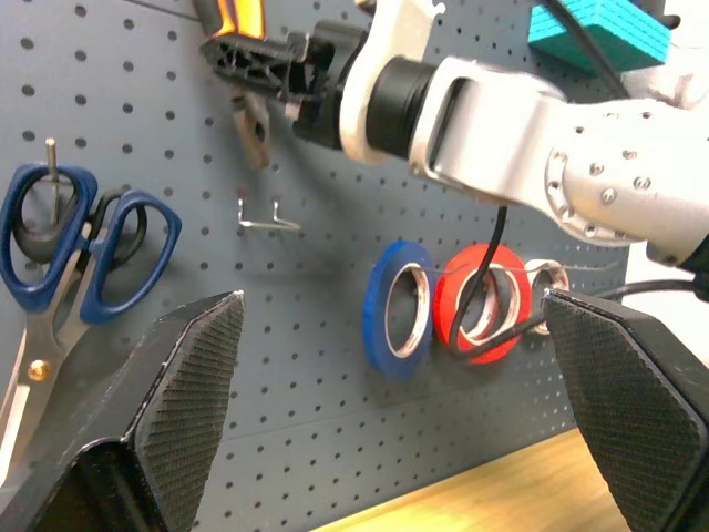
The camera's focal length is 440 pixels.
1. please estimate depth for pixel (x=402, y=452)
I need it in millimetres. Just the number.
439
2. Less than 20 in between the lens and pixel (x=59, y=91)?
Yes
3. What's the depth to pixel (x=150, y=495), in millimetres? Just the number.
61
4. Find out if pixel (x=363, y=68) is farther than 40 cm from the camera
No
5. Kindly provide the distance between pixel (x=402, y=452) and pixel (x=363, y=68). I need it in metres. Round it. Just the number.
0.37
